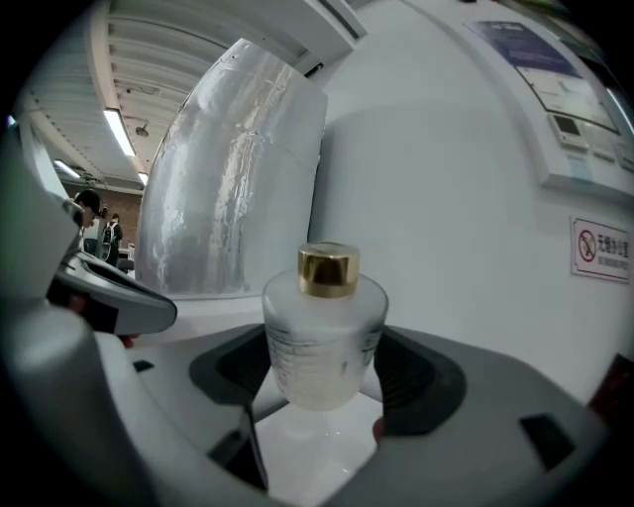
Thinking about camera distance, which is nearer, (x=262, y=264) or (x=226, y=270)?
(x=226, y=270)

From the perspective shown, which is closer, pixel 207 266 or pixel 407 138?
pixel 207 266

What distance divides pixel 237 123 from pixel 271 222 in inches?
9.09

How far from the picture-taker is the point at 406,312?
0.271 meters

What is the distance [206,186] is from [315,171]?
0.292 metres

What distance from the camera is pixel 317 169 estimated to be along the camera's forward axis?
48.1 cm

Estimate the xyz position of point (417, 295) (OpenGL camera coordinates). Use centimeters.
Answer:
(19.6, -8.7, -26.2)

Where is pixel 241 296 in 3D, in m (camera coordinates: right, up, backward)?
(-0.165, -0.093, -0.286)

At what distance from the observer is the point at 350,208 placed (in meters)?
0.388

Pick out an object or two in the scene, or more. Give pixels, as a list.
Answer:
- bottle (323, 342)

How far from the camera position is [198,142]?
0.188 metres

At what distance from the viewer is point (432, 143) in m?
0.252

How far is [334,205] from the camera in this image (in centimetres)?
42.2

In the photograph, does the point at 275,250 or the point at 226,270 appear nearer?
the point at 226,270

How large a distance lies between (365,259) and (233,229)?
29.3 cm

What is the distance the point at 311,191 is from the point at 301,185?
0.037 meters

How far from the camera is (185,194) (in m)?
0.194

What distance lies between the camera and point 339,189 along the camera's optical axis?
1.371ft
